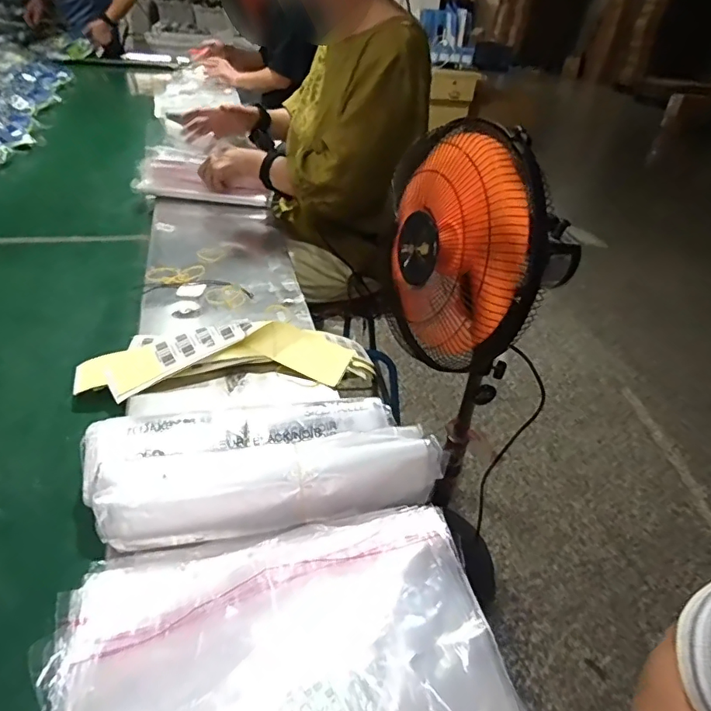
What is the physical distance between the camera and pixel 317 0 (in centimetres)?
103.9

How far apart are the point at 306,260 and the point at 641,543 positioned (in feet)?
3.69

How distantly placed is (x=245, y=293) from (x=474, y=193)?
1.245 feet

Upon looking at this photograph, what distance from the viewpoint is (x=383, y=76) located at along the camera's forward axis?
35.04 inches

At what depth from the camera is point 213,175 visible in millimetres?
1047

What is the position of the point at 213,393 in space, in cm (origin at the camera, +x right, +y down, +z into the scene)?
(-16.8, 4.5, 59.4)

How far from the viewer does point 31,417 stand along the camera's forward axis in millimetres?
560

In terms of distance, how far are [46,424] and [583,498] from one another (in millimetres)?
1366

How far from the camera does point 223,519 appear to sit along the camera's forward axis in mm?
425

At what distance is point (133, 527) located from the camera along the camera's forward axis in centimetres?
39.6

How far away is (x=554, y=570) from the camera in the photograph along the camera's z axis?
4.052 feet

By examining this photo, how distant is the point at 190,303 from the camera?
751 millimetres

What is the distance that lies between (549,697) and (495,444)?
73.1 centimetres

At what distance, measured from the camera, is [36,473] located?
1.654 feet

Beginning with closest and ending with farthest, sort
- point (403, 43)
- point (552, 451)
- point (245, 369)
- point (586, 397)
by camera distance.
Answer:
1. point (245, 369)
2. point (403, 43)
3. point (552, 451)
4. point (586, 397)

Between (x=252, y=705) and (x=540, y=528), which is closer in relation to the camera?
(x=252, y=705)

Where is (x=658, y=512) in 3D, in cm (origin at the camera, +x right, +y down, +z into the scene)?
(86.0, 44.6, 142.4)

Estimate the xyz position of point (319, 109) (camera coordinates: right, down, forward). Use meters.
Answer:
(-0.073, -0.495, 1.010)

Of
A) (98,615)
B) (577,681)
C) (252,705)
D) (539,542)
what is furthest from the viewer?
(539,542)

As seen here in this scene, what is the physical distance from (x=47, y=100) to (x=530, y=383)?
193.2cm

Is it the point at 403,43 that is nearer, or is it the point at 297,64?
the point at 403,43

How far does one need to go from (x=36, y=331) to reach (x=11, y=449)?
0.741 ft
